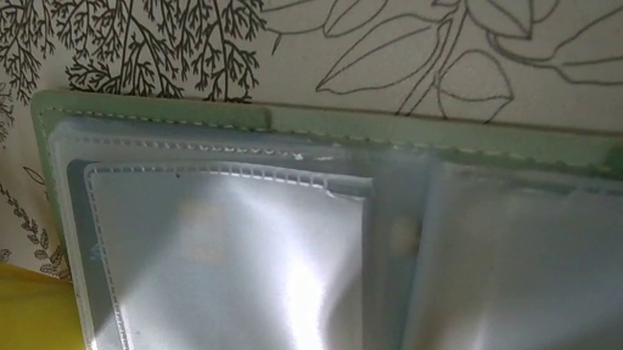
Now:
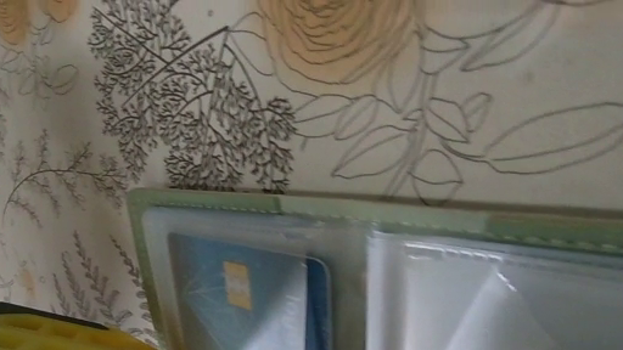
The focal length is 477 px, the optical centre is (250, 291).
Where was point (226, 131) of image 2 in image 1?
[158, 27]
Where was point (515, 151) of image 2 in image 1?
[601, 50]
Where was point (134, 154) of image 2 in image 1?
[20, 63]
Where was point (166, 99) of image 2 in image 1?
out of view
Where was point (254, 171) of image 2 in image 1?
[201, 86]
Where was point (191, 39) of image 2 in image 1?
out of view
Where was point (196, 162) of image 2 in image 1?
[113, 73]
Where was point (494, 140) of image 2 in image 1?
[571, 34]
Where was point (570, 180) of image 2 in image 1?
out of view
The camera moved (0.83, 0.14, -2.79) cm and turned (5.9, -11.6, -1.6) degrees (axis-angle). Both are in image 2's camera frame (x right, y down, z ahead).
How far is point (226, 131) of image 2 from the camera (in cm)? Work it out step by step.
Match in image 1: (158, 27)
Lens distortion: small
Without the rotation = (158, 27) rotated by (-5.9, 11.6, 1.6) degrees = (264, 91)
Parallax in y = 91 − 131 = -40 px
Pixels from centre = 91 − 291 = -200 px
Depth = (focal length × move down − pixels from centre × move ahead) / parallax = (477 × 0.14 − (-200) × (-2.79)) / (-40) = (66.78 − 558) / (-40) = -491.22 / (-40) = 12.3 cm
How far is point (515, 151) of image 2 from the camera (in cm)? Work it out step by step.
Match in image 1: (601, 50)
Lens distortion: small
Without the rotation = (601, 50) rotated by (-5.9, 11.6, 1.6) degrees = (761, 81)
Parallax in x = 761 − 515 = 246 px
Pixels from centre = 761 − 250 = 511 px
Depth = (focal length × move right − pixels from centre × move ahead) / parallax = (477 × 0.83 − 511 × (-2.79)) / 246 = (395.91 − (-1425.69)) / 246 = 1821.6 / 246 = 7.4 cm
